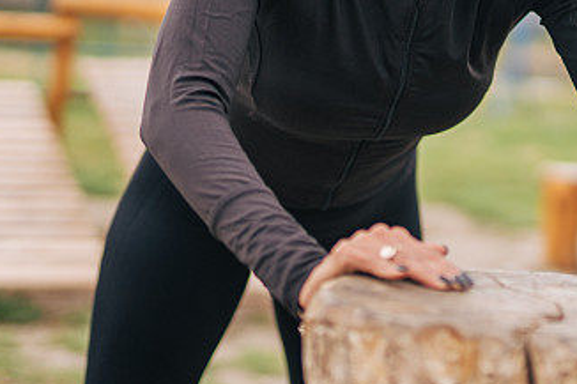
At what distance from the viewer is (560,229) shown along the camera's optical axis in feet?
20.4

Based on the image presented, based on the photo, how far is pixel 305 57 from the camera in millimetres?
1770

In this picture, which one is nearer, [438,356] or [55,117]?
[438,356]

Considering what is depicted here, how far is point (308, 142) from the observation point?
194 cm

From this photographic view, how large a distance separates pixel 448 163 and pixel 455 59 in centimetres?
747

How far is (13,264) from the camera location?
5.27 m

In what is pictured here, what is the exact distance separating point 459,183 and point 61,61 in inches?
123

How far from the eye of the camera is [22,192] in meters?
5.89

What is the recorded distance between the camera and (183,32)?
1565 millimetres

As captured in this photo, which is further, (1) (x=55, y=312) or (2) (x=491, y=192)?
(2) (x=491, y=192)

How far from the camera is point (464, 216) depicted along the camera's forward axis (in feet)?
24.5

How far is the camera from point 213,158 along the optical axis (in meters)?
1.47

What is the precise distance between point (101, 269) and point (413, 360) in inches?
33.3

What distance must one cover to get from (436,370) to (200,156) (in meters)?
0.39

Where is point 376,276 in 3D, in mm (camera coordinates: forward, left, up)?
(1442, -106, -102)

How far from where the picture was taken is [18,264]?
5269 millimetres

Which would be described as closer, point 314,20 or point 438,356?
point 438,356

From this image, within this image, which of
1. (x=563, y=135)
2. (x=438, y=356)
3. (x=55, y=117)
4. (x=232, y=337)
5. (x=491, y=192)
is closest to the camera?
(x=438, y=356)

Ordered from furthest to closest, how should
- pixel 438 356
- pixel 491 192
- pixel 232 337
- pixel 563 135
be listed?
pixel 563 135 → pixel 491 192 → pixel 232 337 → pixel 438 356

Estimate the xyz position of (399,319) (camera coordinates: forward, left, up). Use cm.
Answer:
(135, -13, -14)

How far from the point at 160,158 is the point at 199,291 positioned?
1.71 feet

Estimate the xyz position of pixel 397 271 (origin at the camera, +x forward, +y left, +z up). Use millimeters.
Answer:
(1403, -128, -94)

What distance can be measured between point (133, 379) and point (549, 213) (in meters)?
4.59
